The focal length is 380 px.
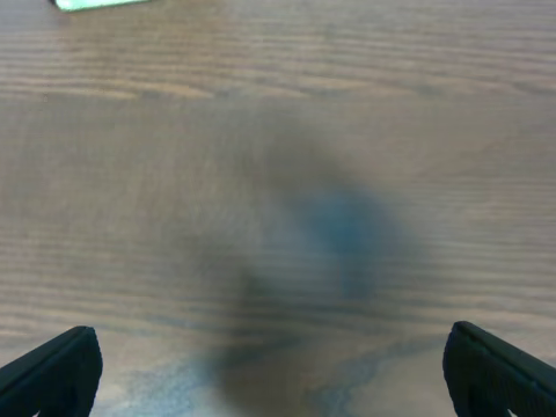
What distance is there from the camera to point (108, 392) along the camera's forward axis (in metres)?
0.204

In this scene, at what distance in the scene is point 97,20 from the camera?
1.102 feet

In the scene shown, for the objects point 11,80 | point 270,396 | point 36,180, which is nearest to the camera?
point 270,396

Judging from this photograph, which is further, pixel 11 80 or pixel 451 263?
pixel 11 80

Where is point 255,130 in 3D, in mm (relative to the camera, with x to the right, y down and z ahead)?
(-17, -59, 284)

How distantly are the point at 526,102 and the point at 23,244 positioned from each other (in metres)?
0.383

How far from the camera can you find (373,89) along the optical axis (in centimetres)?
30.3

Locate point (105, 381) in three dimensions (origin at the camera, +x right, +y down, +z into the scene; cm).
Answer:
(-9.7, 9.7, 20.6)

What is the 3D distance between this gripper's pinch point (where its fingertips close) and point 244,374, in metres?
0.130

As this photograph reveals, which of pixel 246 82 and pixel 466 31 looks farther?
pixel 466 31

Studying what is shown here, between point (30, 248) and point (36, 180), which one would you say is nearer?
point (30, 248)

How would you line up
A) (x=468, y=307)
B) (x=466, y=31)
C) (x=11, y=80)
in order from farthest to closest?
(x=466, y=31), (x=11, y=80), (x=468, y=307)

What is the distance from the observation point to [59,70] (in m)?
0.309

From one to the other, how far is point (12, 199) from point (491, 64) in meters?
0.386

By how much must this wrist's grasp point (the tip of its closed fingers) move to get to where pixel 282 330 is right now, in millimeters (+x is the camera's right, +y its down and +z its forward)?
(6, 38, 125)

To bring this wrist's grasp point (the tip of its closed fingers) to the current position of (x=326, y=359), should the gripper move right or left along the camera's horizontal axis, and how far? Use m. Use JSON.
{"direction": "right", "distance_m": 0.031}

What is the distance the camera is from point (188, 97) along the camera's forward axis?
0.297 metres

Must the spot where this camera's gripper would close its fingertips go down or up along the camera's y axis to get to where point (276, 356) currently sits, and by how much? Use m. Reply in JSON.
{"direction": "down", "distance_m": 0.050}

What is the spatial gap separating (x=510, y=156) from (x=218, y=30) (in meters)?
0.258

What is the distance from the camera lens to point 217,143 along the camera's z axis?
27.8 cm

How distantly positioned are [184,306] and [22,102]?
21.8cm

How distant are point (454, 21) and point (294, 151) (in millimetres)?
203

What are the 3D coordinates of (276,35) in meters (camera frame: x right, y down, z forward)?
(-0.002, -0.152, 0.329)

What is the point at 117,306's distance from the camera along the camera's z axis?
0.736ft

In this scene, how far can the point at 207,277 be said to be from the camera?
234 millimetres

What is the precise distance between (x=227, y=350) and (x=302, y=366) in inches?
1.72

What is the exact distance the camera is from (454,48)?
32.5 cm
